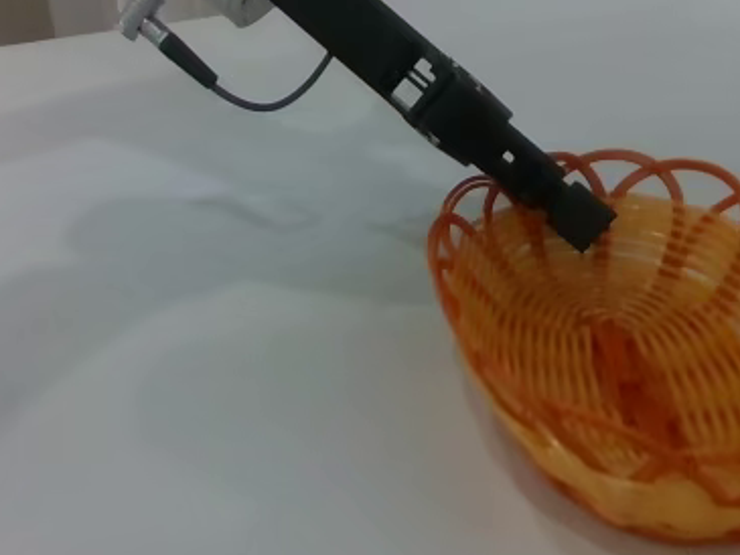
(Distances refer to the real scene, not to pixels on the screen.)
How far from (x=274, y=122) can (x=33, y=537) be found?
1.025ft

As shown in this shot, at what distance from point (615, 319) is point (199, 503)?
16.0 centimetres

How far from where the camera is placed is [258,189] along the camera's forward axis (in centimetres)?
54.9

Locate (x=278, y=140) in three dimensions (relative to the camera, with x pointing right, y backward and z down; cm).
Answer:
(-4.4, -59.7, -6.7)

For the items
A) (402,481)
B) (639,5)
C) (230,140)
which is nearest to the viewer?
(402,481)

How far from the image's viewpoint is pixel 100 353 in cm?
43.3

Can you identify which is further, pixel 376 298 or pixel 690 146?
pixel 690 146

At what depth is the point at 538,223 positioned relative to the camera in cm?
44.0

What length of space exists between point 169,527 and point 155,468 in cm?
2.9

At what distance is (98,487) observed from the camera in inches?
14.43

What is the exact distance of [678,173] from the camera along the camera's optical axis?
54.0cm

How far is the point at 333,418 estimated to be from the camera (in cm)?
39.4

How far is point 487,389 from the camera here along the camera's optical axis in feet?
1.12

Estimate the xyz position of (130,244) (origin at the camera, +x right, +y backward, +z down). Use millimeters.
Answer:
(-99, -507, -14)

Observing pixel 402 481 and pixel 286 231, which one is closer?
pixel 402 481

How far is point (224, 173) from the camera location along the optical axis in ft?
1.86

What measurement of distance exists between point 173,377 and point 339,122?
0.755 ft

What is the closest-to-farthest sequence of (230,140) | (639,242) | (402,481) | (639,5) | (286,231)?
(402,481) < (639,242) < (286,231) < (230,140) < (639,5)

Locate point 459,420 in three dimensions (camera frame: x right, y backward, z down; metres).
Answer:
(0.028, -0.391, 0.045)

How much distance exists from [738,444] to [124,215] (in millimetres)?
282

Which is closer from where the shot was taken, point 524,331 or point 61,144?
point 524,331

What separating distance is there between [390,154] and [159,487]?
25.4cm

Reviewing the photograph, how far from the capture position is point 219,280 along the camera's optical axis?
1.566 feet
